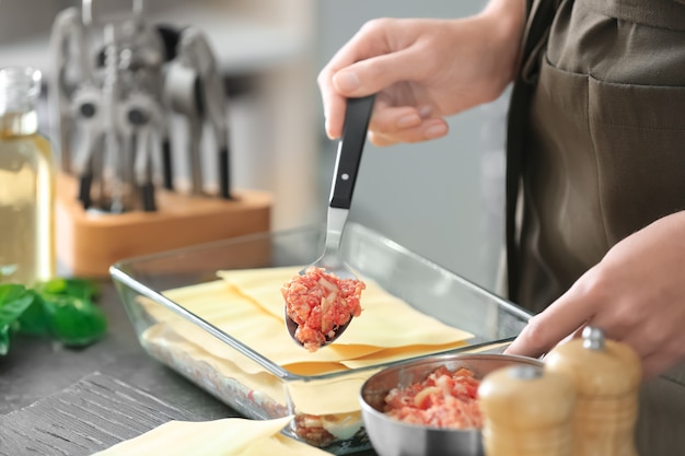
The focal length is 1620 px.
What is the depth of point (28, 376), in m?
1.255
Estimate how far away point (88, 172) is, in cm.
154.8
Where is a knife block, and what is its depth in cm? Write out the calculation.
Position in the image: (149, 229)
Edge pixels: (57, 237), (269, 211)
Apparent size = √((269 − 57)² + (237 − 211)²) = 214 px
True size ≈ 20.3 cm
Depth = focal length × true size / apparent size = 1620 × 20.3 / 214 = 153.7 cm
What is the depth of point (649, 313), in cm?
105.8
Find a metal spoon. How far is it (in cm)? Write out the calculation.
Position in the image: (341, 198)
Edge pixels: (300, 342), (361, 97)
Apparent size = √((361 − 300)² + (342 − 97)²) = 252 px
True size ≈ 19.1 cm
Depth = focal length × true size / apparent size = 1620 × 19.1 / 252 = 122.8 cm
